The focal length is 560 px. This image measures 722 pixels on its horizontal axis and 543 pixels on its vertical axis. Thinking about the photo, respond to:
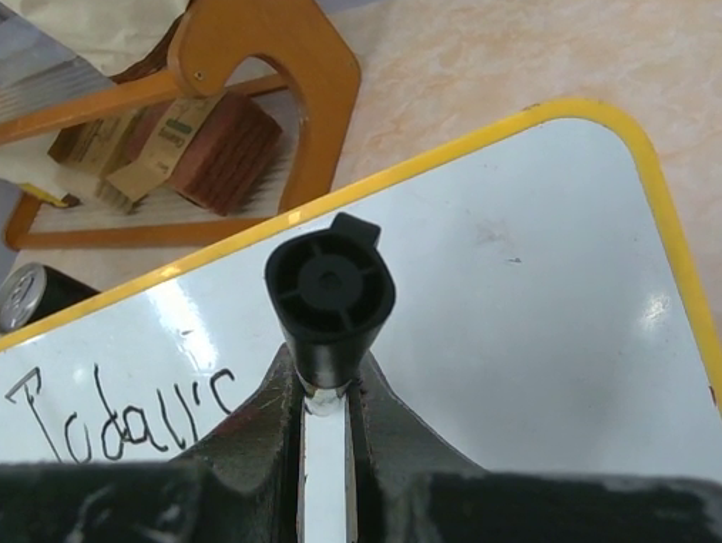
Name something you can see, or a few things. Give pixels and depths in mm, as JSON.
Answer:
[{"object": "black marker", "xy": [328, 294], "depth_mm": 74}]

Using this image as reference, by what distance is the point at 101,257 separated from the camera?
1.992 ft

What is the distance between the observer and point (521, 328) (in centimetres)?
18.1

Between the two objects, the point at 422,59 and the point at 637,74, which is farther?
the point at 422,59

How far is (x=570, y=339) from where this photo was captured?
0.583 feet

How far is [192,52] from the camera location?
0.356m

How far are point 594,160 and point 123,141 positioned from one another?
1.724ft

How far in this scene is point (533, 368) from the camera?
18.3 centimetres

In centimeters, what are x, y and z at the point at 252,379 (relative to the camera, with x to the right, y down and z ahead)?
(-4.2, 4.2, 21.7)

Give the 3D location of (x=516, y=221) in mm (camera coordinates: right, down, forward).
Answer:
(48, -15, 174)

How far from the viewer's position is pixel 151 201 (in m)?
0.594

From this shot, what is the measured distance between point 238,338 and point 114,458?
0.309 feet

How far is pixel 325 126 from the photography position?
47.5 cm

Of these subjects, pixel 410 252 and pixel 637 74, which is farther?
pixel 637 74

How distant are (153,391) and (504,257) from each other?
15.5 cm

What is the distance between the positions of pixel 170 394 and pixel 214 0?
10.70 inches

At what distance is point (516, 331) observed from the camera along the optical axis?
18.2cm

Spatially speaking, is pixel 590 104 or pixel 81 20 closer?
pixel 590 104
